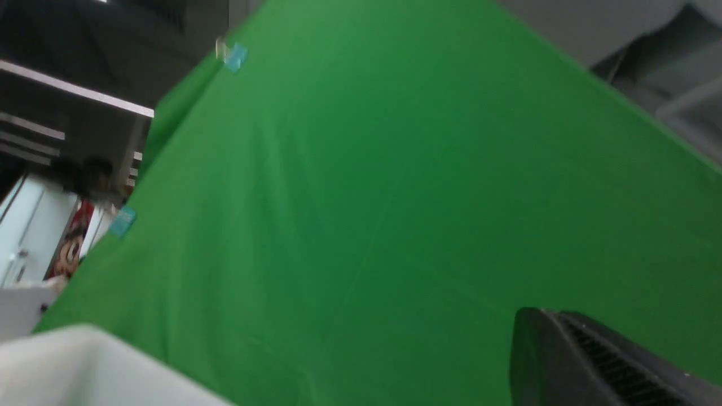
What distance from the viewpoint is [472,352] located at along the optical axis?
713 millimetres

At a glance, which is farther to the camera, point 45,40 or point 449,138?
point 45,40

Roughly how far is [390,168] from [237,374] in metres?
0.340

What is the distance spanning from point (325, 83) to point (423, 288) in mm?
320

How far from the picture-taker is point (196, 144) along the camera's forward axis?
0.670m

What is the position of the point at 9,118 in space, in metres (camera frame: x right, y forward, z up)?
(-2.815, 4.063, 0.722)

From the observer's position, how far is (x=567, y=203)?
2.540 feet

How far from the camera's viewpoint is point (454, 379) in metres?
0.702

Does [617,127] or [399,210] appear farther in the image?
[617,127]

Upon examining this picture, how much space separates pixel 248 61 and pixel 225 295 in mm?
315

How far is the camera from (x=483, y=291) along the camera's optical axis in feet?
2.388

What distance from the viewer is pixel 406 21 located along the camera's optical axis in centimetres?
75.3

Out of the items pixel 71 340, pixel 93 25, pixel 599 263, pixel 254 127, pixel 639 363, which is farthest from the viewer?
pixel 93 25

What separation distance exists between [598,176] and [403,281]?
35.4cm

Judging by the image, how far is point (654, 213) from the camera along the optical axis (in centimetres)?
80.6

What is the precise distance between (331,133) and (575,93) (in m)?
0.393

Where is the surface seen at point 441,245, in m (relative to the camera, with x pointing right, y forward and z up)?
(0.111, 0.723, -0.051)

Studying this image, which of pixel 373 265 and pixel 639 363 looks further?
pixel 373 265

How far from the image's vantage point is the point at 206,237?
2.160ft

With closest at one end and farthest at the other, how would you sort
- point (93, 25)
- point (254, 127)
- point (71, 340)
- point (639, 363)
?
point (639, 363)
point (71, 340)
point (254, 127)
point (93, 25)

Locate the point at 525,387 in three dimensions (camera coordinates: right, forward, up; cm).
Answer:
(3.3, 10.3, -3.6)

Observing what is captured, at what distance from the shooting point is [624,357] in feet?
0.301

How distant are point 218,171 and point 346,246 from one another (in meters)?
0.197
